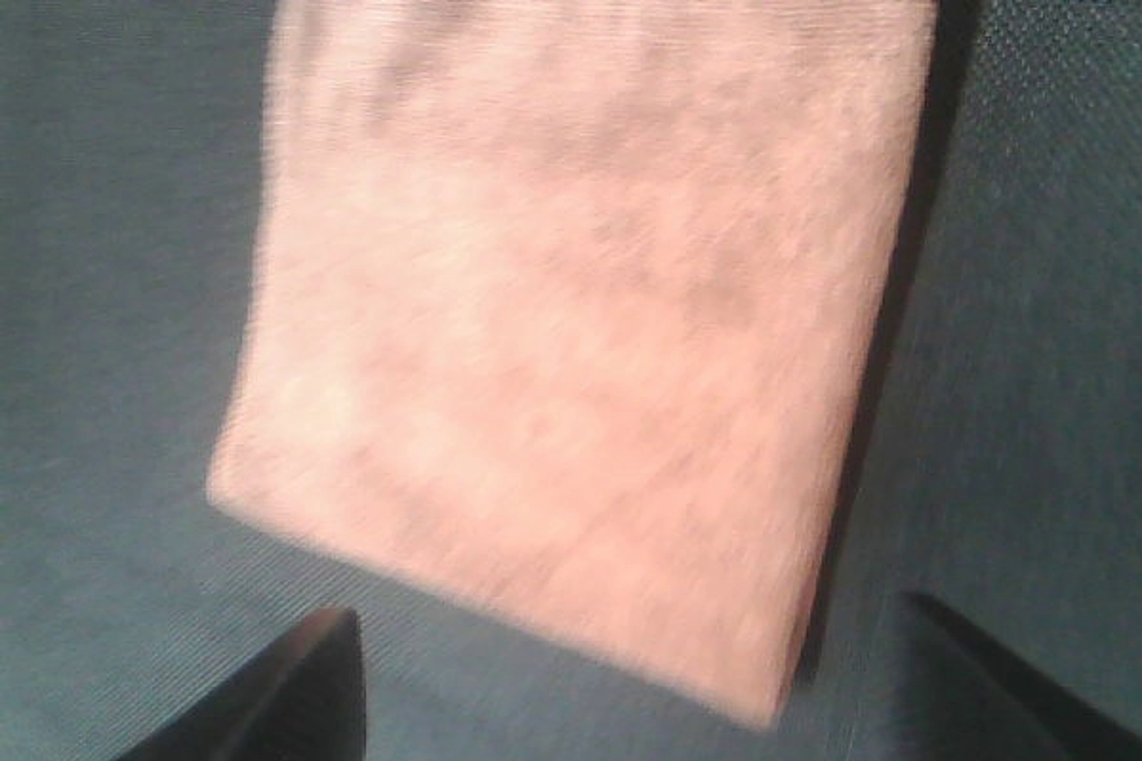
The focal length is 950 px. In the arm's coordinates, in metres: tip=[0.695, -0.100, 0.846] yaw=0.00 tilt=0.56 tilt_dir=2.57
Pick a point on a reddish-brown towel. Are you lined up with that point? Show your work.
Reddish-brown towel: at (574, 239)
Where the gripper would land: (795, 549)
Error right in the picture ≈ -0.054 m
Error up in the picture ≈ 0.066 m
Picture right, in the arm's axes = (cos(yaw), sin(yaw)) = (cos(0.00), sin(0.00)) = (1.000, 0.000)
Picture up, in the arm's axes = (-sin(yaw), cos(yaw)) = (0.000, 1.000)
Move = error right · picture right + error up · picture up = -0.054 · (1.000, 0.000) + 0.066 · (0.000, 1.000) = (-0.054, 0.066) m
New position = tip + move = (0.695, -0.100) + (-0.054, 0.066) = (0.641, -0.034) m
Distance to move = √((-0.054)² + 0.066²) = 0.085 m
Lined up (within 0.02 m)? 0.085 ≥ 0.02, so no
